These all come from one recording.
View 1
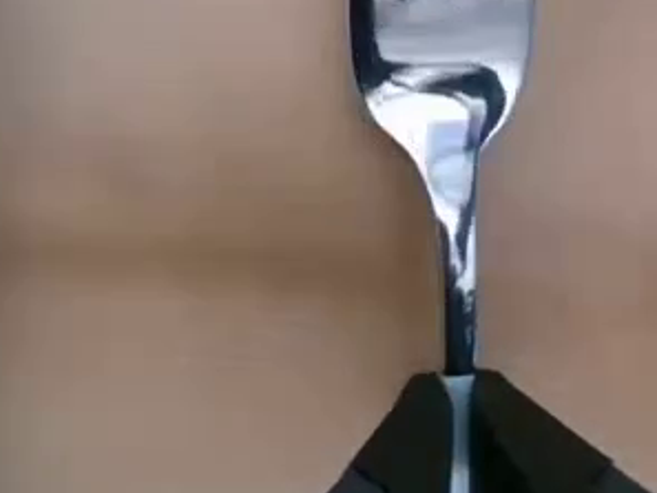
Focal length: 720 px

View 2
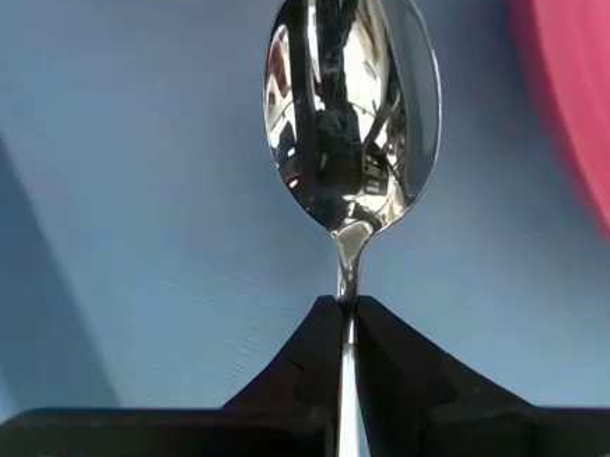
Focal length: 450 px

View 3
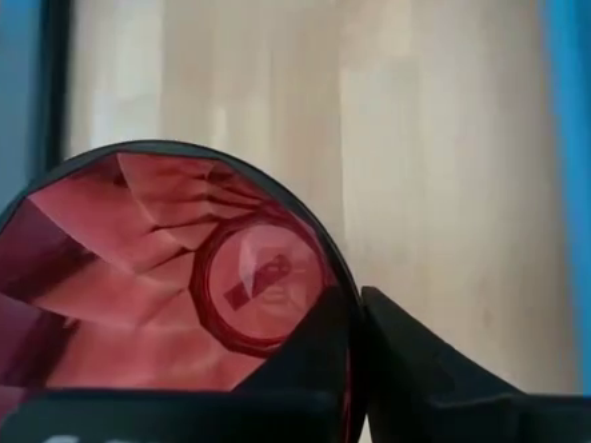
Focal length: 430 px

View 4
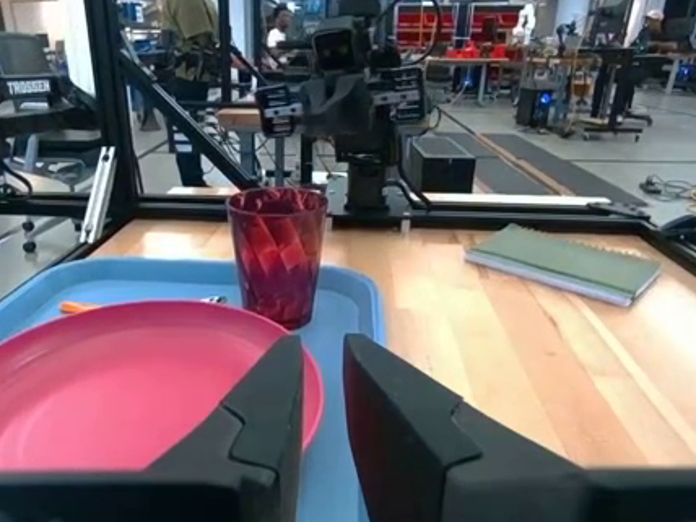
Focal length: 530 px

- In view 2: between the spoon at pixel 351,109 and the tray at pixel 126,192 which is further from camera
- the tray
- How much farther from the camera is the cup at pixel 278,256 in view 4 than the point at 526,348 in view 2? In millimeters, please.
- 304 mm
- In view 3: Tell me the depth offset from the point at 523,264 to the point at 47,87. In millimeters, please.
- 174 mm
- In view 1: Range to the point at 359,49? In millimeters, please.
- 105 mm
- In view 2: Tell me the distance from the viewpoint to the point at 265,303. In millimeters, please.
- 129 mm
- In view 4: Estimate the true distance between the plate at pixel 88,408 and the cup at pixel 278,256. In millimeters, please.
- 192 mm
